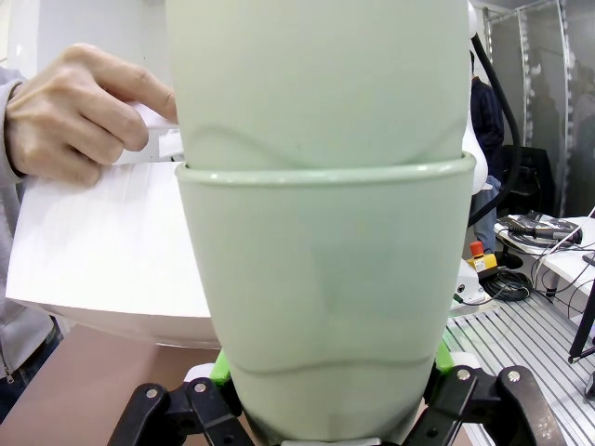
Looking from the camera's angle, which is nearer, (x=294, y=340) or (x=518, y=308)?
(x=294, y=340)

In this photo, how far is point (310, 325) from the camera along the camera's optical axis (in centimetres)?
7.4

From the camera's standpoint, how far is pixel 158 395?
0.09 m

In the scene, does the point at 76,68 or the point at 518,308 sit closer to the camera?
the point at 76,68

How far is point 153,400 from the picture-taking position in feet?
0.28

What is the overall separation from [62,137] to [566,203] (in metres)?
3.40

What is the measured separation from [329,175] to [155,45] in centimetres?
357.2

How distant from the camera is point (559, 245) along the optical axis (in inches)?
31.90

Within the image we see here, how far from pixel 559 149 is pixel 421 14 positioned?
11.181ft

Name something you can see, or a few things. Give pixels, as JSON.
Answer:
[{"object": "basket wall", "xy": [101, 250]}]

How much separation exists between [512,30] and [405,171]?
401.5 cm

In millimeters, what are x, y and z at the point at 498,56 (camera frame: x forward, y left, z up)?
(2977, -2270, 1964)

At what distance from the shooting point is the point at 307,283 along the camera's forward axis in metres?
0.07

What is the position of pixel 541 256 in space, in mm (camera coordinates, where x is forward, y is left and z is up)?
(773, -685, -77)

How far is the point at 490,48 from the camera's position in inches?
121.64

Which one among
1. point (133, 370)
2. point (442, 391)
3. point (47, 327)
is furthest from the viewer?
point (47, 327)

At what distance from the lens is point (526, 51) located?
8.205 ft

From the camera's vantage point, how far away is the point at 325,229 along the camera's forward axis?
0.06 m
